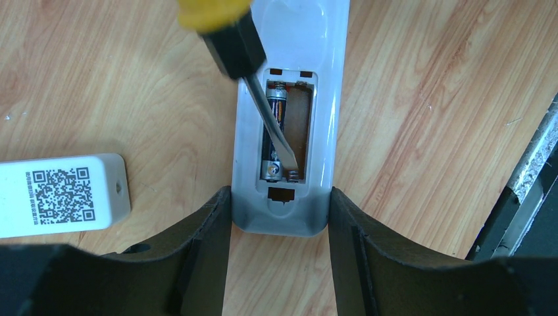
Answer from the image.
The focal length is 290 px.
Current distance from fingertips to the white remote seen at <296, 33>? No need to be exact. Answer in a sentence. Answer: The gap is 78 mm.
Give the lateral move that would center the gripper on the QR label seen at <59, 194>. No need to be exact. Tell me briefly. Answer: Should be 102 mm left.
